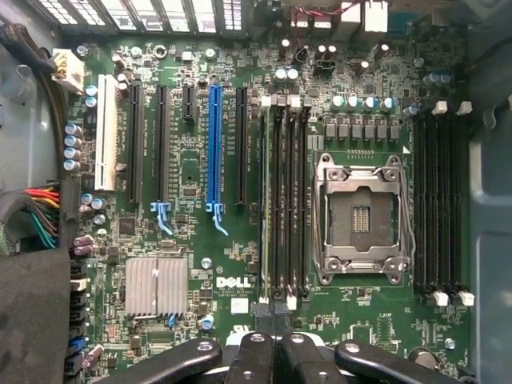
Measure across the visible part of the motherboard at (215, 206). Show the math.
Physical size: about 30.1 cm
Endpoints: (80, 209), (464, 203)
Size in pixels = sqrt((464 - 80)^2 + (209 - 203)^2) = 384 px
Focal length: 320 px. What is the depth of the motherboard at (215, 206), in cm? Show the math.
Distance = focal length * physical size / size in pixels = 320 * 30.1 / 384 = 25.1 cm
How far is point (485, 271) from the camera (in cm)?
24.1
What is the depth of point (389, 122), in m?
0.26
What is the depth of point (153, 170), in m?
0.24
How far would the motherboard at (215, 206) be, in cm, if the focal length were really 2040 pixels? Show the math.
Distance = focal length * physical size / size in pixels = 2040 * 30.1 / 384 = 159.9 cm
